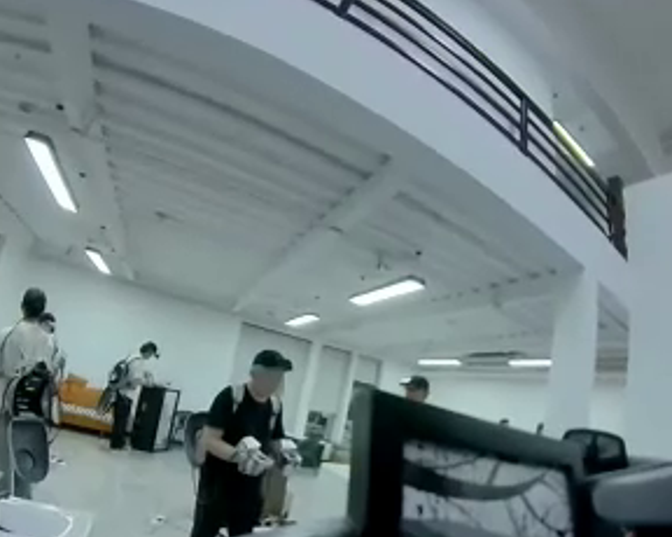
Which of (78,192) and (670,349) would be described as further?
(78,192)

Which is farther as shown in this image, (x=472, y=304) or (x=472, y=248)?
(x=472, y=304)

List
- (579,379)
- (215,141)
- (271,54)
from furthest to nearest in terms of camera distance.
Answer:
(215,141)
(579,379)
(271,54)

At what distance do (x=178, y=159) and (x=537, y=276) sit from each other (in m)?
3.326

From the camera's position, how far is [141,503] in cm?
276.9

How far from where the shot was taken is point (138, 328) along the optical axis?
5.434m

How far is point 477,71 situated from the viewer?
2365mm

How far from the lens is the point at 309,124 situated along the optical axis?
83.16 inches

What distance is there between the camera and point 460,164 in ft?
5.830

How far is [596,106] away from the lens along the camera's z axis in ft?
12.039

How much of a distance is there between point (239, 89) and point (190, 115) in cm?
46.6

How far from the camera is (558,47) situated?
3287 mm

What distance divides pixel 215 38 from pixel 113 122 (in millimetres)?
1468

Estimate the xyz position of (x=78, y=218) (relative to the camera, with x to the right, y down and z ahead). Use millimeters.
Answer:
(-3213, -742, 4031)

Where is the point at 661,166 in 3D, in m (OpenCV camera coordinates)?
(5.121, -1.928, 4.398)

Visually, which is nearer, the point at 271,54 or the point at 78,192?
the point at 271,54

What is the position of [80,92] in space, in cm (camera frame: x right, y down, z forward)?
(-155.7, -113.8, 191.2)

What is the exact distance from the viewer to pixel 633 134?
3.913m

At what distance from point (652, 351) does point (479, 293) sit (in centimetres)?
186.4

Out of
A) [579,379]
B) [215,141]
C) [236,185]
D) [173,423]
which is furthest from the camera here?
[173,423]

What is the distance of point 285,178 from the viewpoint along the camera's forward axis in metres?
2.704

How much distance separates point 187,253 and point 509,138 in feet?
12.873

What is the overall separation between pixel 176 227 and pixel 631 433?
16.280 feet
